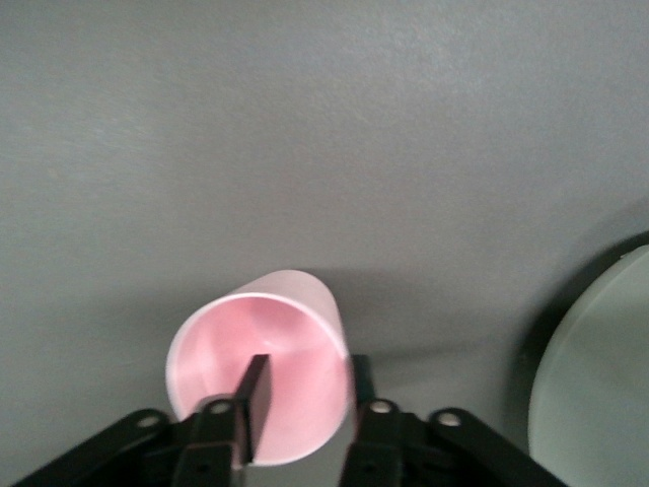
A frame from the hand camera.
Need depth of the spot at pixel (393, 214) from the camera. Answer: Somewhere near 23.3 centimetres.
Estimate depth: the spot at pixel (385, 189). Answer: It's roughly 23.1 centimetres from the lens.
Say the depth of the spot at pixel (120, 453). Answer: The spot at pixel (120, 453) sits about 9.9 centimetres away.
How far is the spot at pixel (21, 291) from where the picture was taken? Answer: Roughly 23.5 centimetres.
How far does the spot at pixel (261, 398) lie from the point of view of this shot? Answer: It's about 14.8 centimetres away.
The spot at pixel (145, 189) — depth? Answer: Depth: 22.8 centimetres.
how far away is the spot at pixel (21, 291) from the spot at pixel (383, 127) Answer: About 23.8 centimetres, straight-line.
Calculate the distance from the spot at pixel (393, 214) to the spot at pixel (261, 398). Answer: Approximately 13.1 centimetres.
